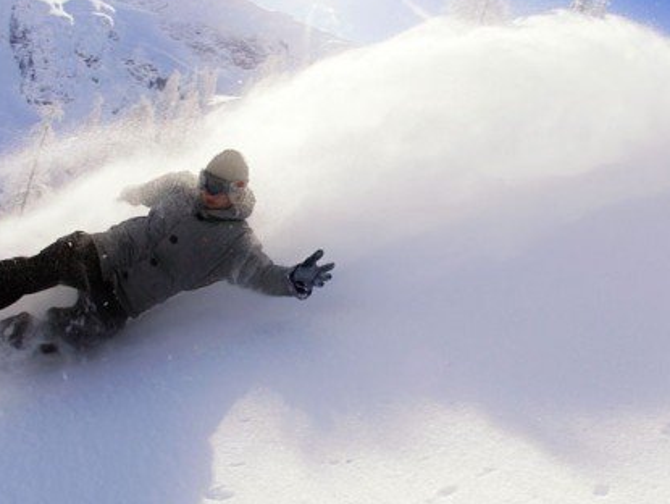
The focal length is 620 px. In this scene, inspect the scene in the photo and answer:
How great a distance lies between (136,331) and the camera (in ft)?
12.9

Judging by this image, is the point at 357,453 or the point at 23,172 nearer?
the point at 357,453

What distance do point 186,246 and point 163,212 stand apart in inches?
11.7

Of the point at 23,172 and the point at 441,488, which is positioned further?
the point at 23,172

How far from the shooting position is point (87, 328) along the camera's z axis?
3622 millimetres

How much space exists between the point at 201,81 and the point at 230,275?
72225mm

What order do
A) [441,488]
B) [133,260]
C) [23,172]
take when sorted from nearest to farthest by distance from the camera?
1. [441,488]
2. [133,260]
3. [23,172]

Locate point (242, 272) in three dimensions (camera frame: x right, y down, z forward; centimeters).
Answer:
(-56, 12, 376)

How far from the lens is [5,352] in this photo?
3462 millimetres

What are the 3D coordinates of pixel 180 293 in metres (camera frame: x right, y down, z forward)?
(-1.04, 0.28, 4.14)

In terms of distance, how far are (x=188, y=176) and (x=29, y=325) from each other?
1414mm

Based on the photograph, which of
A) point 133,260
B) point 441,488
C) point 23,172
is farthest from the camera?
point 23,172

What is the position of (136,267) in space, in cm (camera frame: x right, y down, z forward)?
(-122, 9, 378)

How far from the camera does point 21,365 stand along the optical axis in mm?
3507

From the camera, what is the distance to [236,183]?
377 cm

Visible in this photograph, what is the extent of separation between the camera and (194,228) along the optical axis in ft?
12.4

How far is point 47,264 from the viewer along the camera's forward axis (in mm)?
3549

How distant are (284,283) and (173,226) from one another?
0.81 metres

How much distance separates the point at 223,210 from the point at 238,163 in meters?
0.30

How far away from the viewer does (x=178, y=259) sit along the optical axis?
12.4ft

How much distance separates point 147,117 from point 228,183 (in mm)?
50194

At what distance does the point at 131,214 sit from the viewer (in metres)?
5.23
